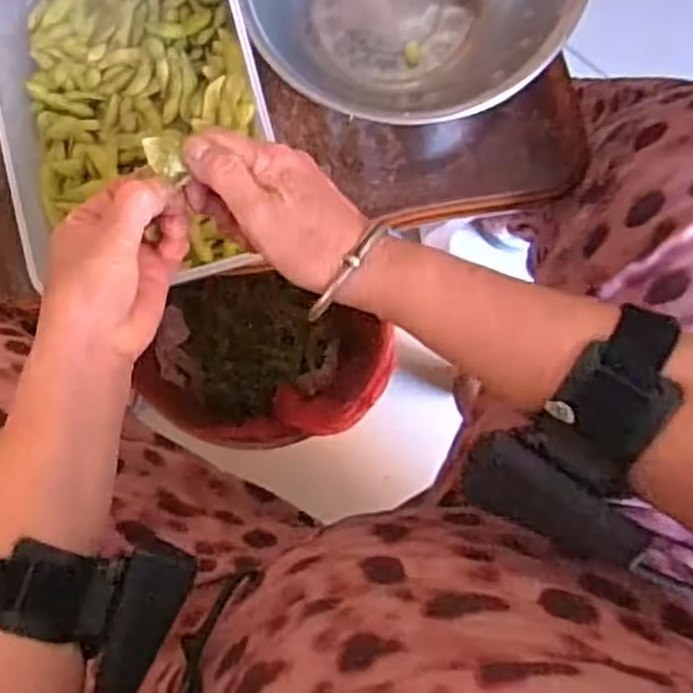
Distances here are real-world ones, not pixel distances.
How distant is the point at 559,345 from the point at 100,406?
201 millimetres

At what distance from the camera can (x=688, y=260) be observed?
0.46 metres

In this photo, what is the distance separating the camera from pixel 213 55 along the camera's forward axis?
1.625ft

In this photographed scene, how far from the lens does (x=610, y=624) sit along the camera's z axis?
0.34 m

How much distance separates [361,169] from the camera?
526mm

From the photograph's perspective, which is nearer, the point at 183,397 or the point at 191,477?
the point at 191,477

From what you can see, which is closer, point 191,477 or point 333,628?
point 333,628

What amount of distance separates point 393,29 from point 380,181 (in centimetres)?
11.2

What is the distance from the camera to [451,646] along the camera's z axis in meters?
0.32

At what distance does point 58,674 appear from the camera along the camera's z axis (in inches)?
12.57

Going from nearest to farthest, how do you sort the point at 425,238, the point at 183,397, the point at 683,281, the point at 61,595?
the point at 61,595, the point at 683,281, the point at 183,397, the point at 425,238

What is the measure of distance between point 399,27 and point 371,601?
38.7 cm

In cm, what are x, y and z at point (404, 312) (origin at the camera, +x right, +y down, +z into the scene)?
(2.3, -1.7, 34.8)

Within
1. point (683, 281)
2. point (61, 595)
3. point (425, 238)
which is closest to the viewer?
point (61, 595)

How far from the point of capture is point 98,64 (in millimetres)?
508

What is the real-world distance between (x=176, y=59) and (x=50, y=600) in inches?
14.11

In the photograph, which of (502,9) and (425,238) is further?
(425,238)

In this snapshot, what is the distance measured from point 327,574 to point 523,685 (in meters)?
0.13

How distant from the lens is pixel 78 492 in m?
0.33

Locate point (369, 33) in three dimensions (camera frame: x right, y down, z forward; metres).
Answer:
(0.015, -0.226, 0.528)

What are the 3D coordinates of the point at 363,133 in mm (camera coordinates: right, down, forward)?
(10, -152, 528)

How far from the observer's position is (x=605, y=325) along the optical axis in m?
0.33

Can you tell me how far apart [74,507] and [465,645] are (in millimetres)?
168
